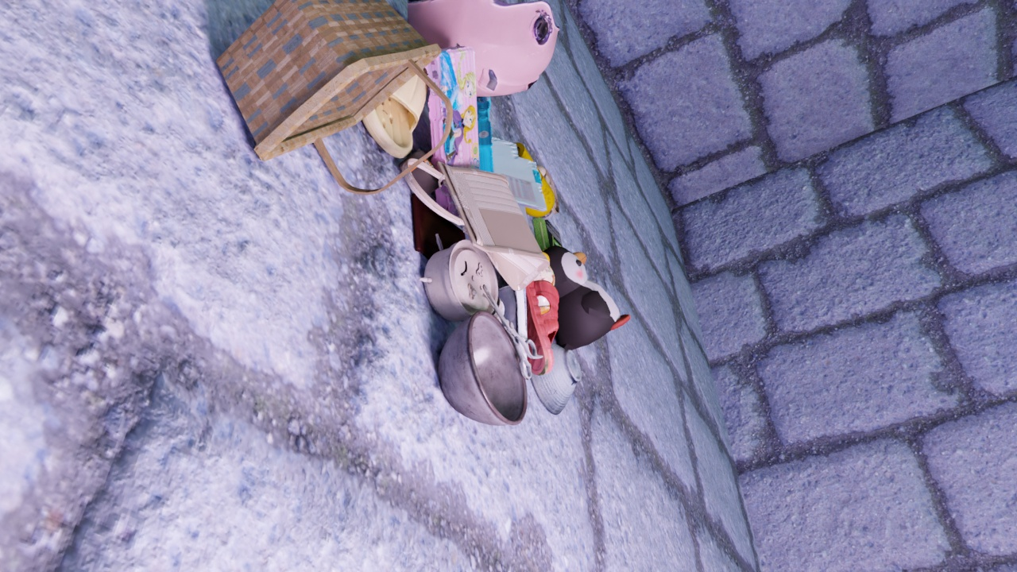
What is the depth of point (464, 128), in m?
1.020
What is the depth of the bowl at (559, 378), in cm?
120.1
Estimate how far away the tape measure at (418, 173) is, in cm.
98.9
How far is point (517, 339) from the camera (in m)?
0.939
